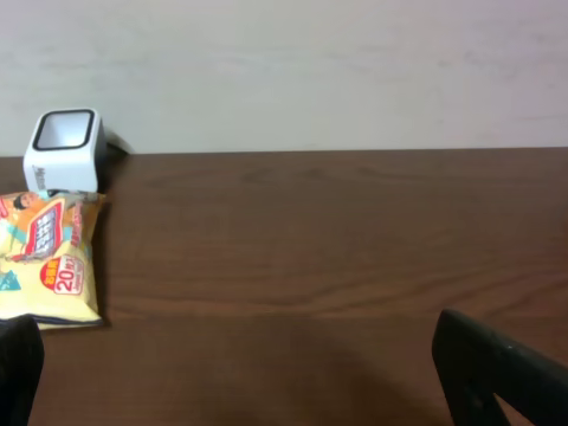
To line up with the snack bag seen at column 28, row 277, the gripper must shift left.
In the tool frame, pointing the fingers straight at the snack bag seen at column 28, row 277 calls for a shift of 0.160 m to the left and 0.100 m down.
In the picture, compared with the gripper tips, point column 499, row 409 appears lower.
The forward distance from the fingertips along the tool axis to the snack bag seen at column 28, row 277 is 0.178 m.
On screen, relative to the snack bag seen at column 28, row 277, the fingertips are lower.
